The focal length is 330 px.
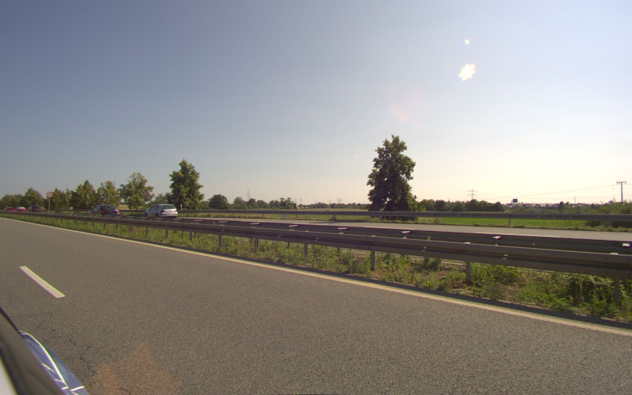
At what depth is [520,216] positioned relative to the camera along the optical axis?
17708 millimetres

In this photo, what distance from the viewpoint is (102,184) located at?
64706mm

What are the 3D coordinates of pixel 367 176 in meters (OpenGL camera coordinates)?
(4.85, 1.64, -28.00)

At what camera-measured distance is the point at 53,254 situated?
31.8ft

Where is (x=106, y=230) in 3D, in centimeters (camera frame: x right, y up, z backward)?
(-1163, -187, -1865)

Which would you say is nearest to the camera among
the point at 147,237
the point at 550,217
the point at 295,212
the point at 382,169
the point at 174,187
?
the point at 147,237

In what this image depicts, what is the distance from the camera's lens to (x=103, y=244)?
1226 centimetres

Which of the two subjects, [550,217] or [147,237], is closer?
[147,237]

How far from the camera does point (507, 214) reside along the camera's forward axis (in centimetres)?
1812

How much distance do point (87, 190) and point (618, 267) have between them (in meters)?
87.6

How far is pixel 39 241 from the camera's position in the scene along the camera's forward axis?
13.7 meters

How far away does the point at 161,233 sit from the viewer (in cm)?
1500

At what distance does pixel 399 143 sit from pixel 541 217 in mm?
11480

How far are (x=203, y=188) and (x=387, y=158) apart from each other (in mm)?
28215

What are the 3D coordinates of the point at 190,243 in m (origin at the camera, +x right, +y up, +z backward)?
(-4.15, -1.57, -11.33)

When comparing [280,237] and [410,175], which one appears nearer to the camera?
[280,237]

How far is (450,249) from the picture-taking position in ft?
19.1

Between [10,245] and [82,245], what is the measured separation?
2901mm

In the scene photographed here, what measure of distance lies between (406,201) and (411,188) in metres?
1.57

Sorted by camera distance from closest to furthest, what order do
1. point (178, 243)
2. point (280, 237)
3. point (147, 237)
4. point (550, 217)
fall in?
point (280, 237), point (178, 243), point (147, 237), point (550, 217)

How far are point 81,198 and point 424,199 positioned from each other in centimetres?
7588

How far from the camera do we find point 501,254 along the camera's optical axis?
17.5 feet
